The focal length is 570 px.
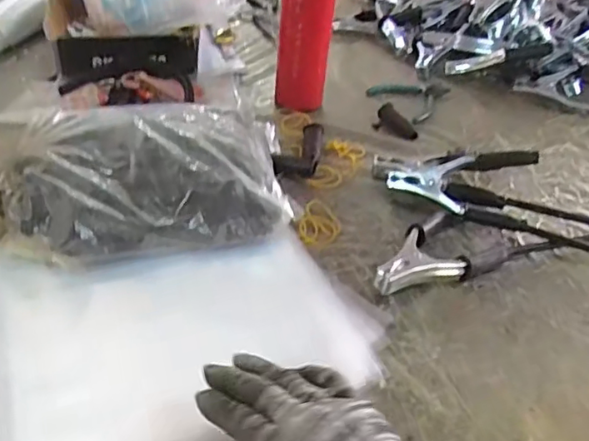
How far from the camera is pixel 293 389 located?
0.356 m

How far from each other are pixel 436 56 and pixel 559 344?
1.716ft

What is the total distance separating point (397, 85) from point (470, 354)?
1.514 ft

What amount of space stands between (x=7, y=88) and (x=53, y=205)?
32.7 cm

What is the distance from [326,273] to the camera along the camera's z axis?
528mm

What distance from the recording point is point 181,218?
511 mm

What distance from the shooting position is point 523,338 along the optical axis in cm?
49.1

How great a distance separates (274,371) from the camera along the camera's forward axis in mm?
371

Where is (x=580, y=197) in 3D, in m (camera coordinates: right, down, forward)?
(0.322, -0.026, 0.657)

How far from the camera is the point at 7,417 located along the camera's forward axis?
15.35 inches

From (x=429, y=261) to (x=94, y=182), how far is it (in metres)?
0.309

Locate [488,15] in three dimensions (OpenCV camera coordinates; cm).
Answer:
(30.4, -32.3, 90.9)

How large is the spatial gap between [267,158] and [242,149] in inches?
1.10

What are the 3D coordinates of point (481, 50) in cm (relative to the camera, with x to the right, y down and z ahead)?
(26.7, -24.4, 82.7)

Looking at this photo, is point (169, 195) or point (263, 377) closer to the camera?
point (263, 377)

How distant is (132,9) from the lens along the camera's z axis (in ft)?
2.423

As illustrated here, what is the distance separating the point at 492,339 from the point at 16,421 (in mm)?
376

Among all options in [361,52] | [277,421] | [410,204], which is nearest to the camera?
[277,421]

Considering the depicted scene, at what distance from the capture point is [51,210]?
1.669ft

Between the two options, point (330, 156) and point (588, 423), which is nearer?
point (588, 423)

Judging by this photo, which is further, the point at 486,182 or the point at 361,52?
the point at 361,52

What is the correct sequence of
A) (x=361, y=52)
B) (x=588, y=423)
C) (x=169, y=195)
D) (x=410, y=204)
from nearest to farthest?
(x=588, y=423) < (x=169, y=195) < (x=410, y=204) < (x=361, y=52)

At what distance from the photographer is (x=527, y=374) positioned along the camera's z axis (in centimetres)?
46.3
